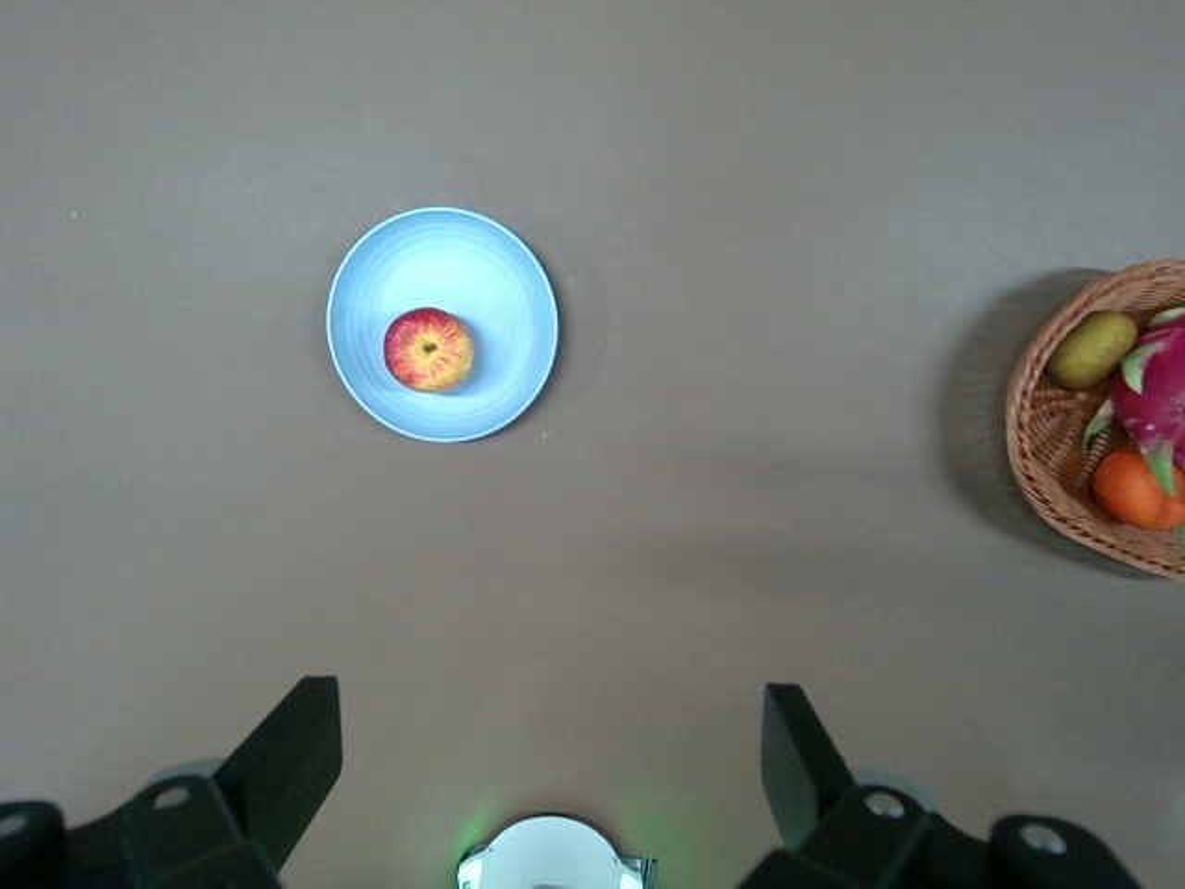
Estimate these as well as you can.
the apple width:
0.071 metres
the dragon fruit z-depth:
0.574 metres
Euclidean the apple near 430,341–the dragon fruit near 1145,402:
0.579 metres
